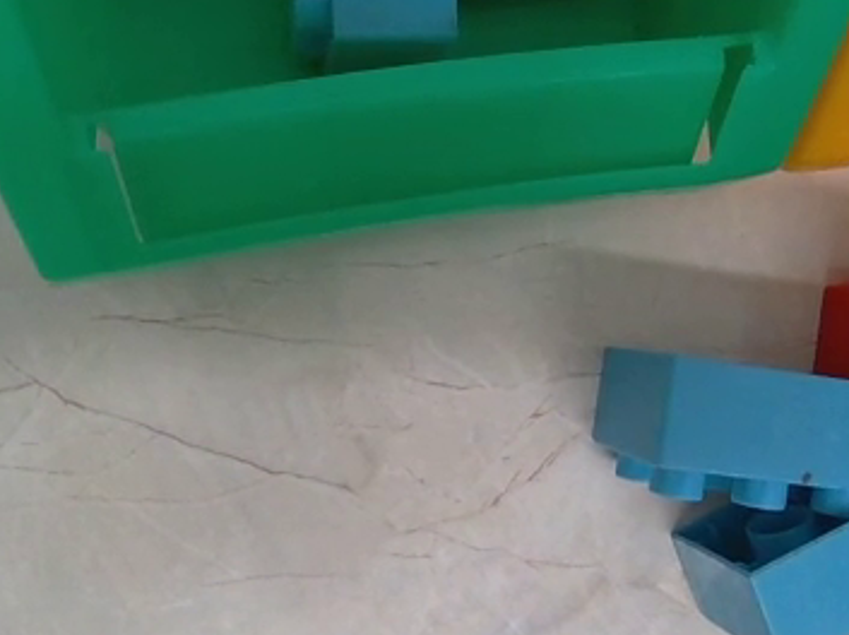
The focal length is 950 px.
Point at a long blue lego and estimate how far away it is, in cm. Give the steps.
Location: (693, 426)
Edge pixels: (781, 506), (800, 373)
Apparent size = sqrt((800 - 781)^2 + (506 - 373)^2) = 134 px
Physical size ≈ 2.4 cm
Distance = focal length * physical size / apparent size = 950 * 2.4 / 134 = 17.0 cm
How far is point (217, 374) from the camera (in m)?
0.171
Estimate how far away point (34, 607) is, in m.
0.167
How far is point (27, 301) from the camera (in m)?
0.164
